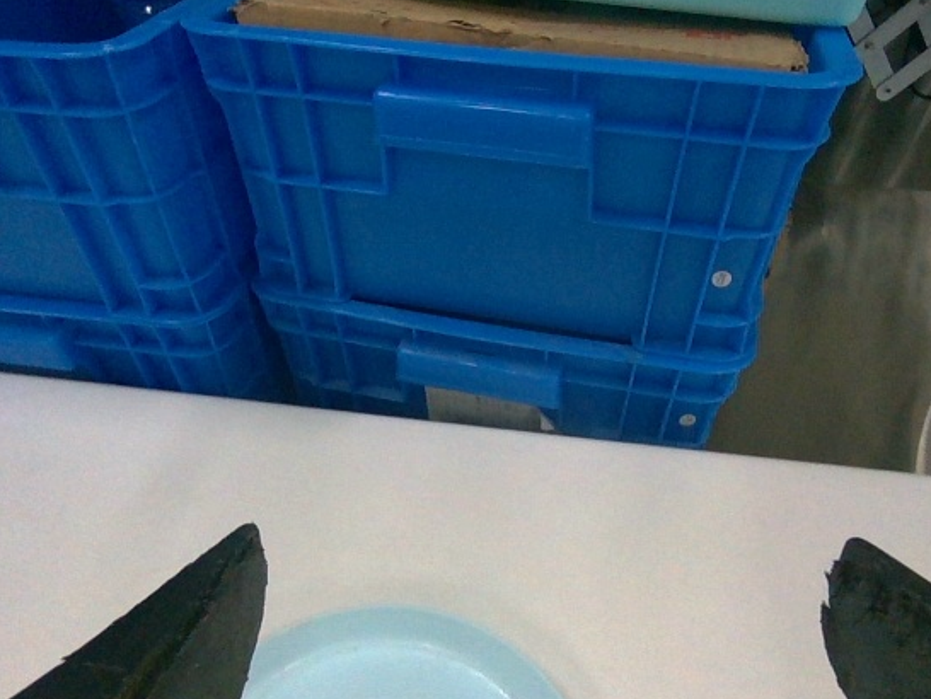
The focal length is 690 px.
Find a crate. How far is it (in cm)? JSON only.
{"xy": [597, 198], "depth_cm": 34.4}
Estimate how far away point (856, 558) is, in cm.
9.4
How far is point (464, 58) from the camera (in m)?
0.306
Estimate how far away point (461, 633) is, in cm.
31.9
